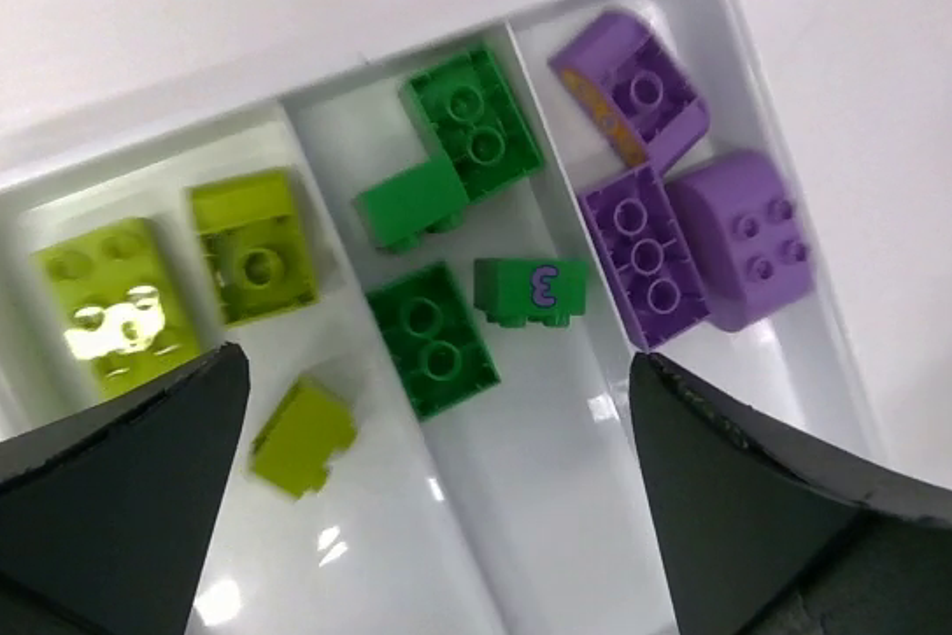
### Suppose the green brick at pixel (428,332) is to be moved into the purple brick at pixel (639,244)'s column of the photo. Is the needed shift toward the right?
yes

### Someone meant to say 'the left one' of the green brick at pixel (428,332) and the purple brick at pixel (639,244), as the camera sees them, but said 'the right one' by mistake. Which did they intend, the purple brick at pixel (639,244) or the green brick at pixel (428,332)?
the green brick

